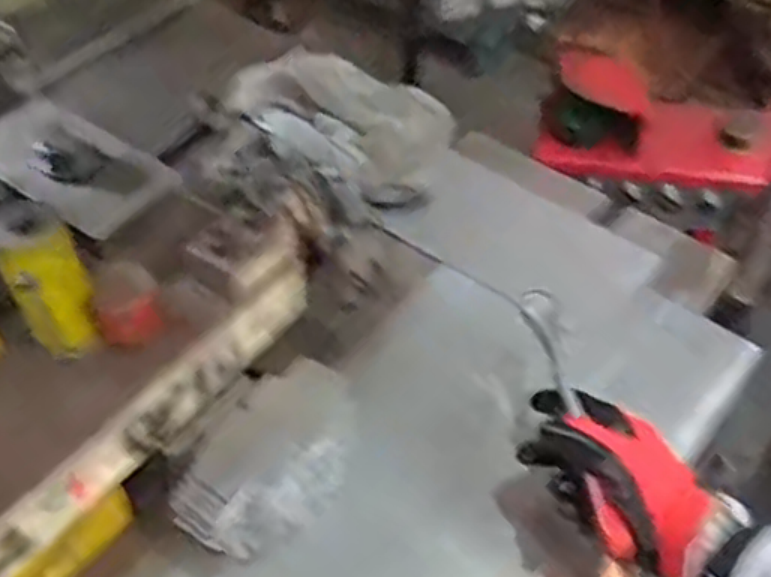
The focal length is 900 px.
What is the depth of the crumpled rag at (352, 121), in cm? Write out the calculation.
Edge pixels: (235, 73), (426, 195)
Actual span ≈ 21.7 cm
Span in the image = √((426 - 235)² + (195 - 73)²) = 227 px
Depth = focal length · actual span / span in the image = 900 · 21.7 / 227 = 86.0 cm
